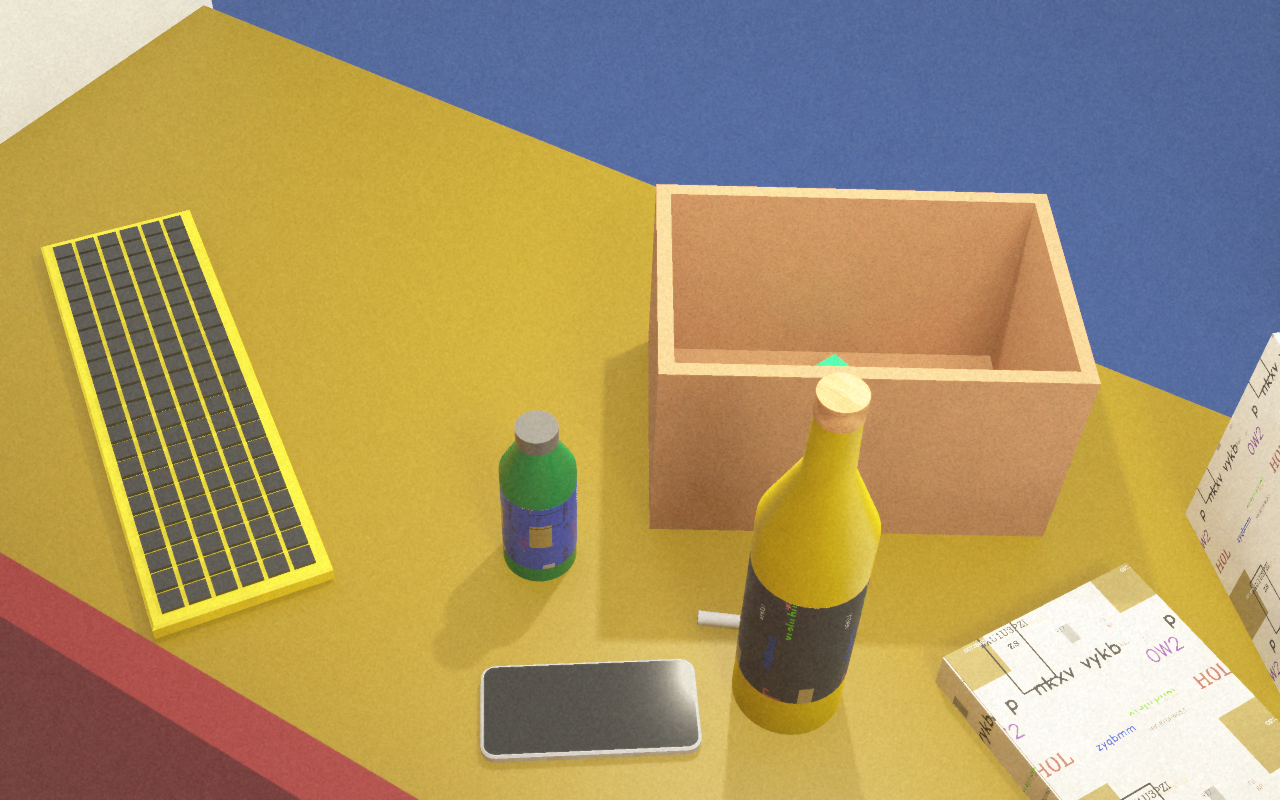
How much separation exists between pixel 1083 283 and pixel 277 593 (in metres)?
1.676

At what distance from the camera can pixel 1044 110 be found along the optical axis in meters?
2.707

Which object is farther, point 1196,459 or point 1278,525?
point 1196,459

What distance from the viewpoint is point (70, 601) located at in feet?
1.755

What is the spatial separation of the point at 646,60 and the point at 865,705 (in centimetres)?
194.1

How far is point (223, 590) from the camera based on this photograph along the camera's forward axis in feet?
3.470

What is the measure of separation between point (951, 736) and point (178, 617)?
1.777 feet

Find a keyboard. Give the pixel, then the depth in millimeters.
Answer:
(182, 425), 1165 millimeters

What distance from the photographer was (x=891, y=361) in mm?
1252

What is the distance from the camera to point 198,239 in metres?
1.311

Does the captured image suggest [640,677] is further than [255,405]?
No

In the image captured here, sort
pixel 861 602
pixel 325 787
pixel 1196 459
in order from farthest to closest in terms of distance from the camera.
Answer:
pixel 1196 459 → pixel 861 602 → pixel 325 787

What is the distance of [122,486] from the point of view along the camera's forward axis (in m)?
1.122

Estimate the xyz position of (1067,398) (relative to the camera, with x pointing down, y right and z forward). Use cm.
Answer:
(-0.1, 29.3, 102.1)

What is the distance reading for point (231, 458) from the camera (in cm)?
114.0

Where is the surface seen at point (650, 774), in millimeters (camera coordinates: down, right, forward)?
(249, 7, 990)

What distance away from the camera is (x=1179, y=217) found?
2.514 metres

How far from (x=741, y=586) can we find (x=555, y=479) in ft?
0.568
